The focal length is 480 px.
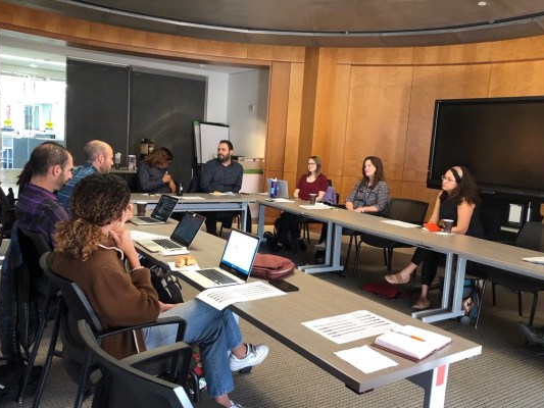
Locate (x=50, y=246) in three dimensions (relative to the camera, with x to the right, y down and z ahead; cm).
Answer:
(-119, 23, 260)

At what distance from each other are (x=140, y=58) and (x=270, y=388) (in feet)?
23.6

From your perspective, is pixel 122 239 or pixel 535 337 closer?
pixel 122 239

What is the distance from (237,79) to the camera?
925cm

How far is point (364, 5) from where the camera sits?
544 cm

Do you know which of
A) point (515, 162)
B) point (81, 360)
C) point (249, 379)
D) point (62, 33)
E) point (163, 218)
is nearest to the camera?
point (81, 360)

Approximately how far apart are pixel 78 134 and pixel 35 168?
18.9 ft

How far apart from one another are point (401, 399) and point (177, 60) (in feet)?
21.3

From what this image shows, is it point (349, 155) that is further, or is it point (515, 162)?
point (349, 155)

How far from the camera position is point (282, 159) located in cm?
792

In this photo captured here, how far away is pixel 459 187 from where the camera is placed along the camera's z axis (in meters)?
4.28

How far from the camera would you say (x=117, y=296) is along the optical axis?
178cm

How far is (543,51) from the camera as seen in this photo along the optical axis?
5.82 metres

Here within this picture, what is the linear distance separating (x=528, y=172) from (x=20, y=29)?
6458 mm

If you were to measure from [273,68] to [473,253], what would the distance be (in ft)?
17.3

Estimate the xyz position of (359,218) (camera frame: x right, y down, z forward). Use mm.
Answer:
(859, 145, 4719)

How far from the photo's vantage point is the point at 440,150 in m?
6.26

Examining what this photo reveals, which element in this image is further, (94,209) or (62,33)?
(62,33)

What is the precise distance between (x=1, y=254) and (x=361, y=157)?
5.11 metres

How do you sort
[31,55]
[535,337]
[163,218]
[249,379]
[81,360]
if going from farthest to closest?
1. [31,55]
2. [163,218]
3. [535,337]
4. [249,379]
5. [81,360]

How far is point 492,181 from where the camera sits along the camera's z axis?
5710mm

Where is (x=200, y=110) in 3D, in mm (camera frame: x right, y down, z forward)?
(-1376, -1799, 9318)

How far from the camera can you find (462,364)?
3.16 m
